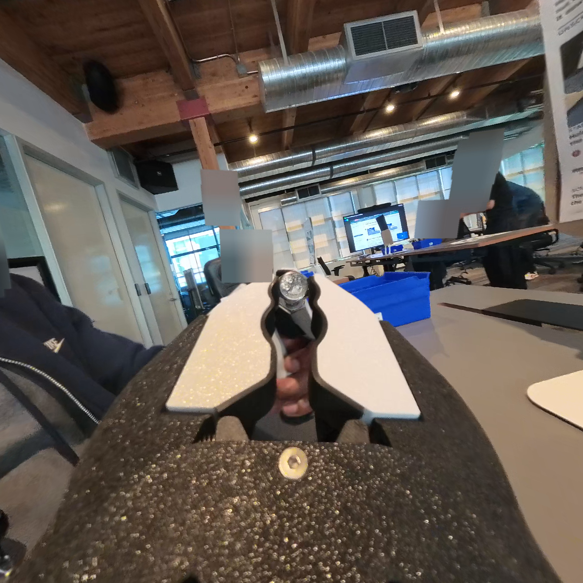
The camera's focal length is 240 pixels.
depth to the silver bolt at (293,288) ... 131 millimetres.
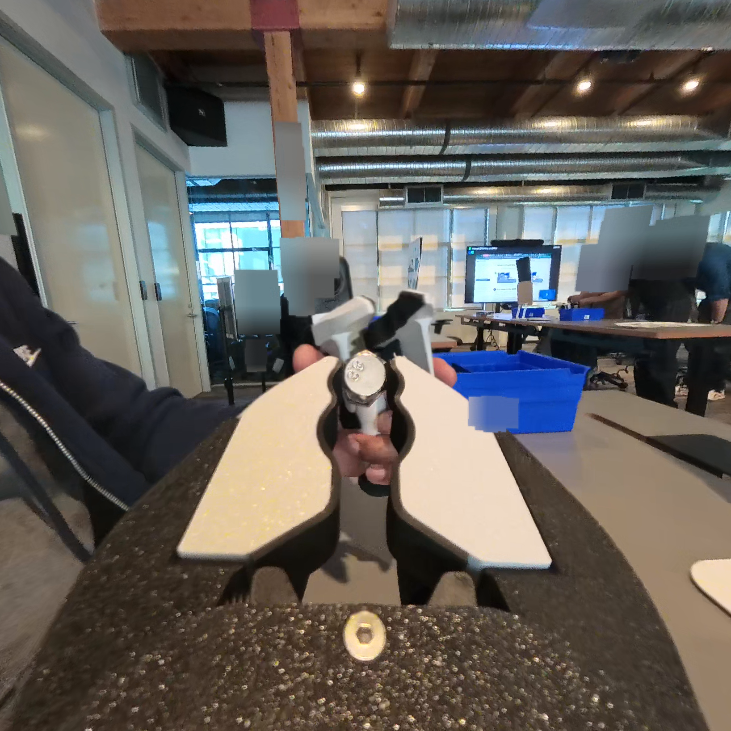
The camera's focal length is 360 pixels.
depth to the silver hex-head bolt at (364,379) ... 127 millimetres.
